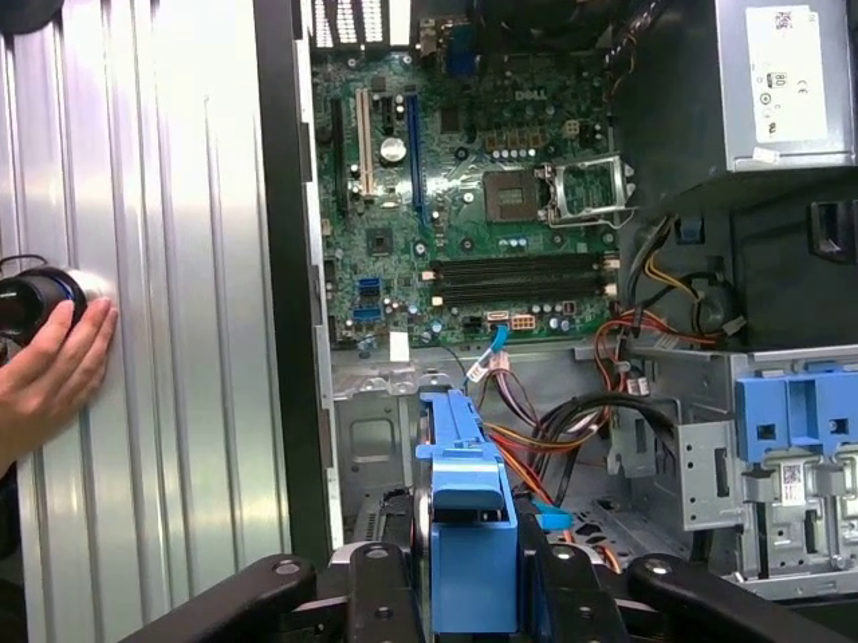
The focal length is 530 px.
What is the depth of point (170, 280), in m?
0.439
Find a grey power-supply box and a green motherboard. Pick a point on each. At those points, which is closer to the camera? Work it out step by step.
Grey power-supply box: pixel (733, 101), depth ≈ 30.1 cm
Green motherboard: pixel (443, 251), depth ≈ 43.2 cm
Compare the depths: 30.1 < 43.2
Closer: grey power-supply box
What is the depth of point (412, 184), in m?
0.428
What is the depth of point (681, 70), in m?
0.339
